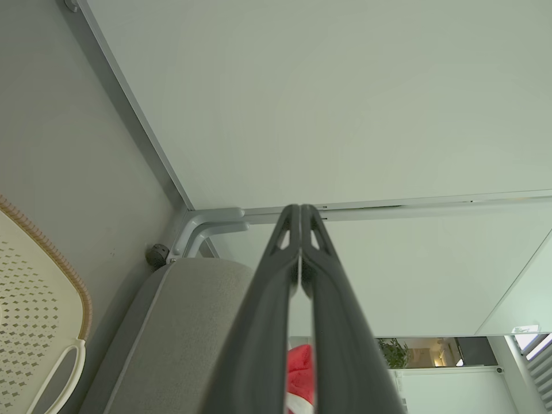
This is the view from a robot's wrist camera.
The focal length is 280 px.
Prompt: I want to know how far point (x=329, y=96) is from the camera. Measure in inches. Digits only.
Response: 23.8

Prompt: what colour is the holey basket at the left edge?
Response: it's cream.

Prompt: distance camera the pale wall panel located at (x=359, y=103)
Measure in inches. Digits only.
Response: 23.9

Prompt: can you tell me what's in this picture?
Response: it's a tilted wrist-camera view of a dark gripper in front of large pale panels, with a grey padded-looking piece, a cream perforated basket at the left edge and a bit of a room in the lower right.

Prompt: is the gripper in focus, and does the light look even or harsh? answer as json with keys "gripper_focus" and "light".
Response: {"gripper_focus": "blurry", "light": "even"}

